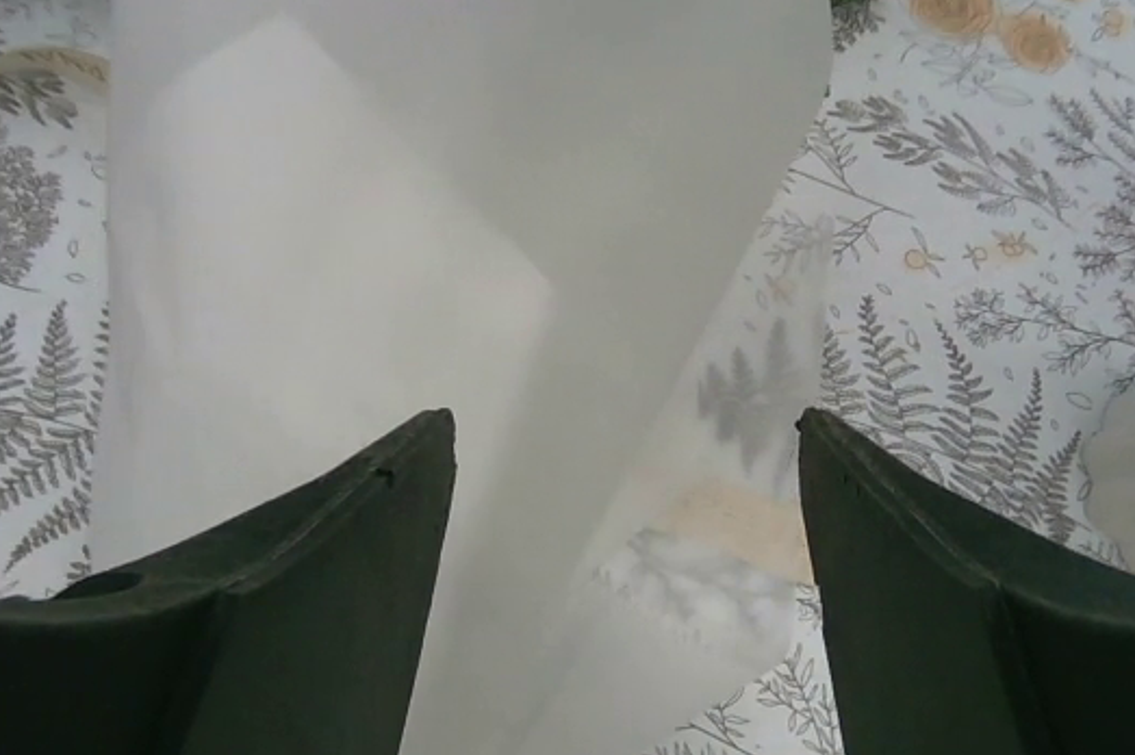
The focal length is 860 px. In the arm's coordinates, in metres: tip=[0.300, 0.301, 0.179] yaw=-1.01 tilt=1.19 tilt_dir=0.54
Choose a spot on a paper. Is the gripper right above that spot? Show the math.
Paper: pixel (445, 66)
Spot straight below the gripper: (601, 514)
Offset right in the image ≈ -0.053 m
Offset up in the image ≈ 0.128 m
Image right, in the arm's axes = (cos(yaw), sin(yaw)) = (cos(-1.01), sin(-1.01)) = (0.532, -0.847)
Image up, in the arm's axes = (-sin(yaw), cos(yaw)) = (0.847, 0.532)
Move = offset right * image right + offset up * image up = -0.053 * (0.532, -0.847) + 0.128 * (0.847, 0.532) = (0.080, 0.113) m
New position = tip + move = (0.300, 0.301) + (0.080, 0.113) = (0.380, 0.414) m
Length of the move = sqrt(0.080^2 + 0.113^2) = 0.138 m
Lined up (within 0.02 m)? 0.138 >= 0.02, so no
